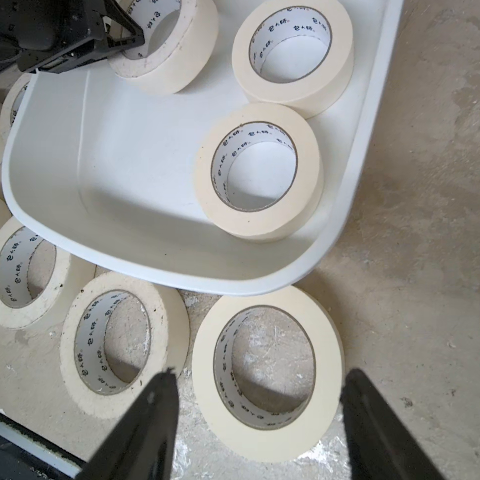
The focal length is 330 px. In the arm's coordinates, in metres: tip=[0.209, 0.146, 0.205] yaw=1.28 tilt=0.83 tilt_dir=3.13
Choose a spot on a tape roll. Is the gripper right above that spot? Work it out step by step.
Tape roll: at (265, 436)
Spot straight below the gripper: (323, 349)
Offset right in the picture ≈ -0.043 m
Offset up in the picture ≈ -0.055 m
Picture right, in the arm's axes = (cos(yaw), sin(yaw)) = (cos(1.28), sin(1.28)) = (0.287, 0.958)
Picture up, in the arm's axes = (-sin(yaw), cos(yaw)) = (-0.958, 0.287)
Move = offset right * picture right + offset up * picture up = -0.043 * (0.287, 0.958) + (-0.055) * (-0.958, 0.287) = (0.040, -0.057) m
Target = tip + move = (0.209, 0.146) + (0.040, -0.057) = (0.249, 0.089) m
Distance to move = sqrt(0.040^2 + (-0.057)^2) = 0.070 m
Lined up (within 0.02 m)? 0.070 >= 0.02, so no
